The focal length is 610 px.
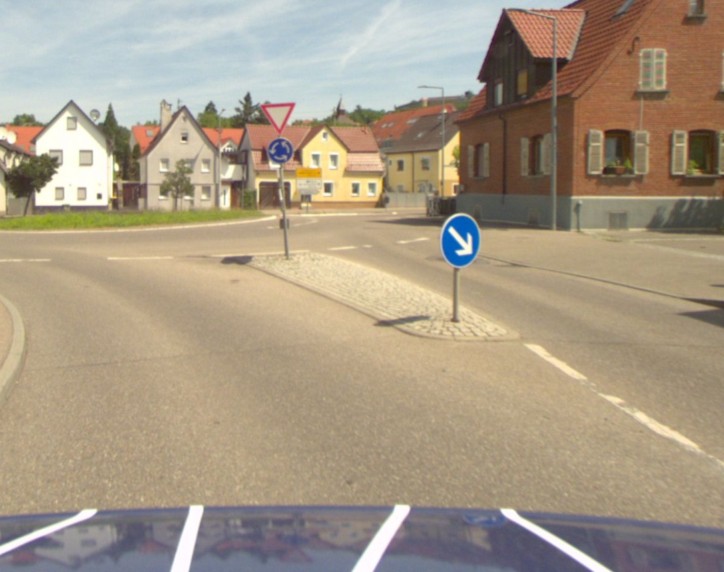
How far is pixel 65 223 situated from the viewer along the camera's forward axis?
22.4 meters

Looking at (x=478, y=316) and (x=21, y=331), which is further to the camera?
(x=478, y=316)

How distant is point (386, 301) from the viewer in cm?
963

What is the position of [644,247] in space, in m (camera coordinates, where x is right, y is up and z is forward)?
(7.75, 1.30, 20.73)

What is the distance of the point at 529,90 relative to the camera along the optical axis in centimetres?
2591

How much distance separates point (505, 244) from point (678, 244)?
17.5 feet

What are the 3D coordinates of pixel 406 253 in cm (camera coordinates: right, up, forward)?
(96, 93, 1770)

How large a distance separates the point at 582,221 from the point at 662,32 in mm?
6918

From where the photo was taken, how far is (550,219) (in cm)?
2458

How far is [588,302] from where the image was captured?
11.4 metres

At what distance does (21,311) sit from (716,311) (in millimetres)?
10280

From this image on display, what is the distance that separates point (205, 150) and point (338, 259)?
3633 cm

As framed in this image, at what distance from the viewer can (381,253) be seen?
17.6 m

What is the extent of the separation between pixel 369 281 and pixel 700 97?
56.9 ft

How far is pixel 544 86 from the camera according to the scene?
989 inches

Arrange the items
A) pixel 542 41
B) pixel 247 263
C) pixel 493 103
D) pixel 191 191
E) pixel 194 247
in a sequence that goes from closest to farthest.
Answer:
pixel 247 263 < pixel 194 247 < pixel 542 41 < pixel 493 103 < pixel 191 191

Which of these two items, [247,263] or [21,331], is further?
[247,263]

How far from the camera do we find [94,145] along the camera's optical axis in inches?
1724

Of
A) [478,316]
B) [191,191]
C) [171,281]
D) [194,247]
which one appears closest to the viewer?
[478,316]

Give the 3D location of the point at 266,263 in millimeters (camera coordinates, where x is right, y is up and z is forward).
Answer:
(-2354, 520, 14322)

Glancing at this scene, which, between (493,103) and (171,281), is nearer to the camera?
(171,281)

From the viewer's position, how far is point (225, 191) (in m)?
49.9

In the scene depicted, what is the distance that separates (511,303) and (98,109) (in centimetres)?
4939
